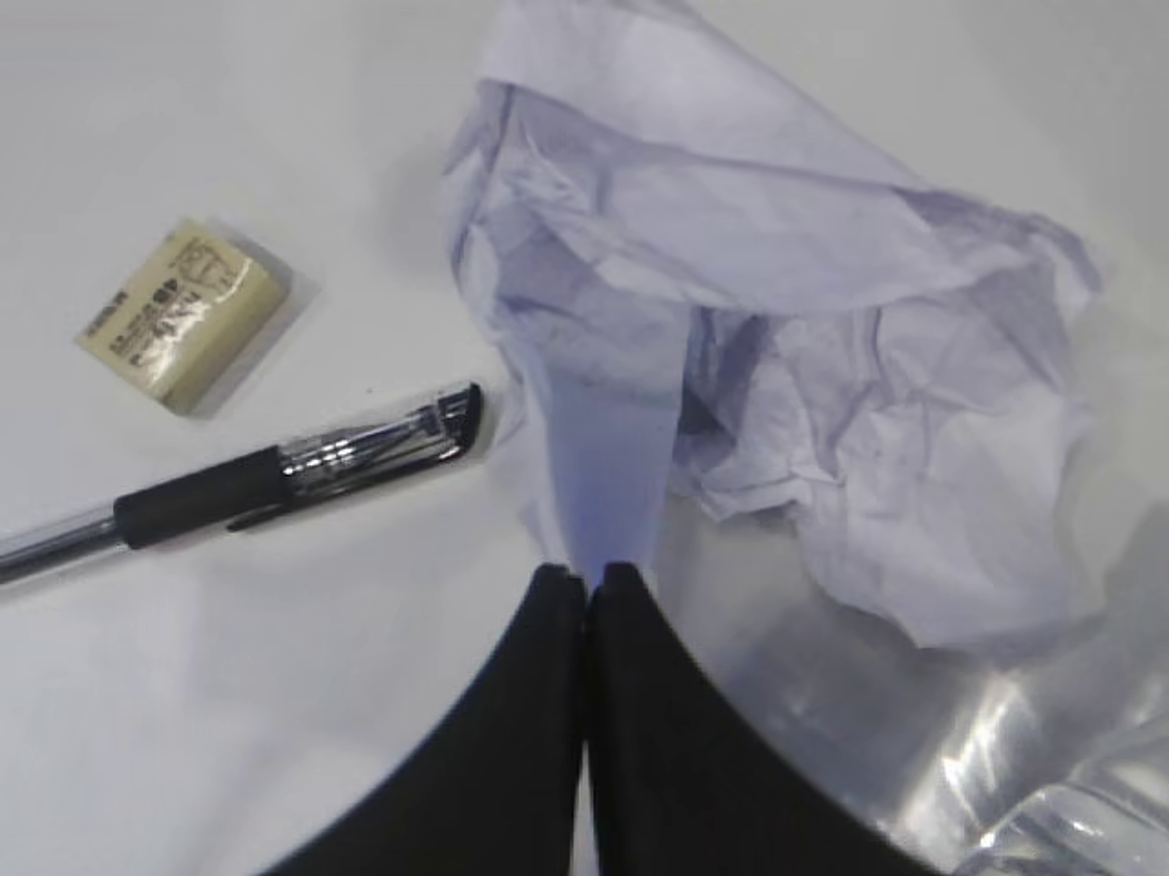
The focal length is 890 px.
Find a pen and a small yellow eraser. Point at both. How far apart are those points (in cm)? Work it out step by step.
Pen: at (265, 484), depth ≈ 16.1 cm
Small yellow eraser: at (201, 296), depth ≈ 16.8 cm
Gap in the image plane ≈ 3.7 cm
Depth gap = 16.8 - 16.1 = 0.7 cm
Straight-line distance = √(gap in the image plane² + depth gap²) = √(3.7² + 0.7²) = 3.8 cm
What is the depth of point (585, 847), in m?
0.15
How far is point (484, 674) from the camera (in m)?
0.09
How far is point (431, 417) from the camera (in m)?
0.17
